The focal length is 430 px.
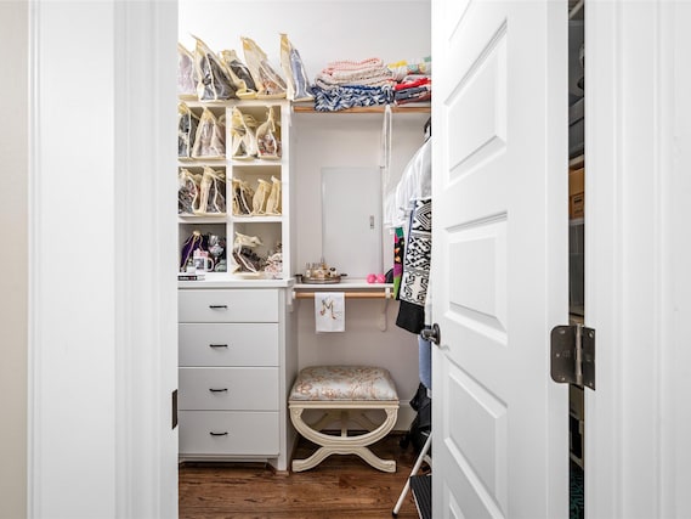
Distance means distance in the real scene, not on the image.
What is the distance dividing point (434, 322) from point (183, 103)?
195 cm

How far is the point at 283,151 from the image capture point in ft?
7.97

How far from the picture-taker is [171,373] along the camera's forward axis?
592 mm

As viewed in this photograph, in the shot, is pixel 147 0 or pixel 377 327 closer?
pixel 147 0

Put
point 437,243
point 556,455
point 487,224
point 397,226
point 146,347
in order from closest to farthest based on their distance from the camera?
point 146,347
point 556,455
point 487,224
point 437,243
point 397,226

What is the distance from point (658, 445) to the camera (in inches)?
21.9

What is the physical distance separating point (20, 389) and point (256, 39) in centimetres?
271

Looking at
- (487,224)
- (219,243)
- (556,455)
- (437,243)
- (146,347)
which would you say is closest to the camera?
(146,347)

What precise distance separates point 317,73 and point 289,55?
0.38 meters

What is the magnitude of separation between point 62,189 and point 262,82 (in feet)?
6.94

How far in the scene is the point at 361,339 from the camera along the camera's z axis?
8.94ft

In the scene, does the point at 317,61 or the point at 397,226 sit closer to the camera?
the point at 397,226

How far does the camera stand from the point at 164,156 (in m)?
0.57

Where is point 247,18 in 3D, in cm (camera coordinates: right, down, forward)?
(-62, -151, 271)

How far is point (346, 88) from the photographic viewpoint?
2.47 metres

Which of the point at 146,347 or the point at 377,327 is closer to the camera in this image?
the point at 146,347

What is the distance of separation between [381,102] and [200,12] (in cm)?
132

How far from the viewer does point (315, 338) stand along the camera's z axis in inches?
107

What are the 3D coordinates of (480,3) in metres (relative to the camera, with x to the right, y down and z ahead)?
(0.30, -0.56, 0.95)

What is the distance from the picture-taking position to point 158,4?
557 mm

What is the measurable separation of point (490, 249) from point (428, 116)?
1844mm

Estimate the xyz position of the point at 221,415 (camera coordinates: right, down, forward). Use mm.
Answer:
(-636, 799, 2206)

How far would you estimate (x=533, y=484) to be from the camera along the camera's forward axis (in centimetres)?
73
